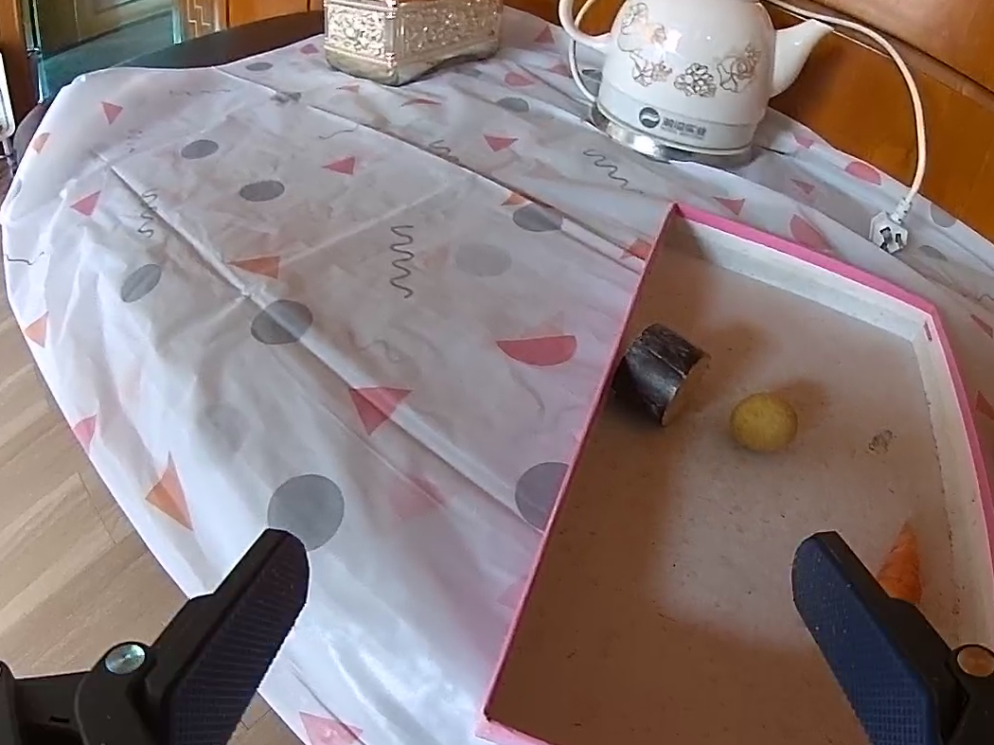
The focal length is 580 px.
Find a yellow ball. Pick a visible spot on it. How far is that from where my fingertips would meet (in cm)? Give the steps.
Where the fingertips would meet: pixel (547, 516), depth ≈ 13.1 cm
Yellow ball: pixel (761, 419), depth ≈ 23.5 cm
Ahead = object depth − fingertip depth = 23.5 − 13.1 = 10.4 cm
Right of the fingertips ≈ 9.0 cm
Down from the fingertips ≈ -1.1 cm
Straight-line distance = √(ahead² + right² + down²) = √(10.4² + 9.0² + (-1.1)²) = 13.8 cm
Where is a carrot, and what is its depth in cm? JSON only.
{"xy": [897, 573], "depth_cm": 18.7}
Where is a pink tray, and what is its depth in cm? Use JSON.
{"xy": [661, 658], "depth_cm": 17.4}
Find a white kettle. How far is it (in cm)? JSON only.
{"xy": [698, 60], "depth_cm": 40.1}
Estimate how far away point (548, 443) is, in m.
0.234
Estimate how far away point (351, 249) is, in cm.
30.9
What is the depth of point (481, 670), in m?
0.167
